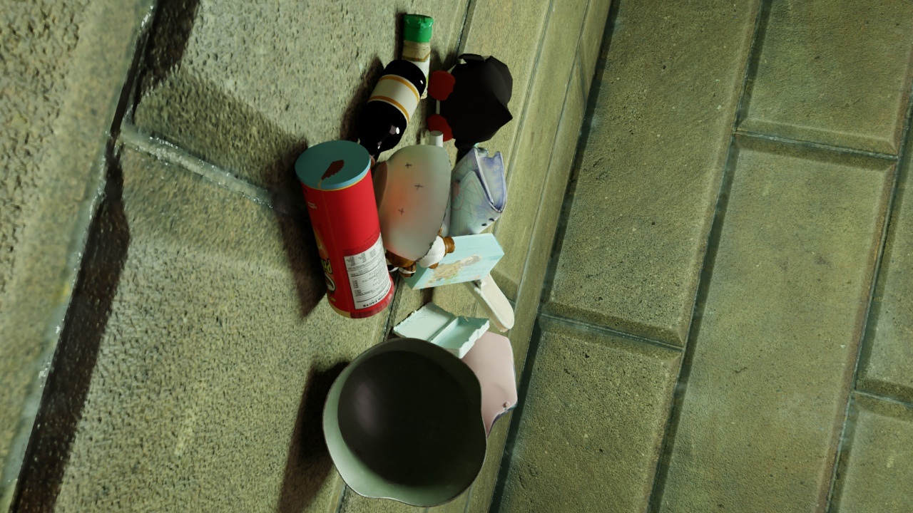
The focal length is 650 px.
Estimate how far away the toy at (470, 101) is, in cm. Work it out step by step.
Endpoints: (469, 53), (469, 149)
True size: about 16.2 cm
Apparent size = 149 - 53 = 96 px
Depth = focal length * true size / apparent size = 650 * 16.2 / 96 = 109.7 cm
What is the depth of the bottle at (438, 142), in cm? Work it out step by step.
Endpoints: (435, 130), (447, 235)
True size: about 17.8 cm
Apparent size = sqrt((447 - 435)^2 + (235 - 130)^2) = 106 px
Depth = focal length * true size / apparent size = 650 * 17.8 / 106 = 109.2 cm
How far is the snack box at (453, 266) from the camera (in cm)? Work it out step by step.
Endpoints: (417, 266), (504, 253)
True size: about 15.0 cm
Apparent size = sqrt((504 - 417)^2 + (266 - 253)^2) = 88 px
Depth = focal length * true size / apparent size = 650 * 15.0 / 88 = 110.8 cm
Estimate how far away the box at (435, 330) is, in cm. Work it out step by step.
Endpoints: (393, 331), (489, 324)
True size: about 17.8 cm
Apparent size = sqrt((489 - 393)^2 + (331 - 324)^2) = 96 px
Depth = focal length * true size / apparent size = 650 * 17.8 / 96 = 120.5 cm
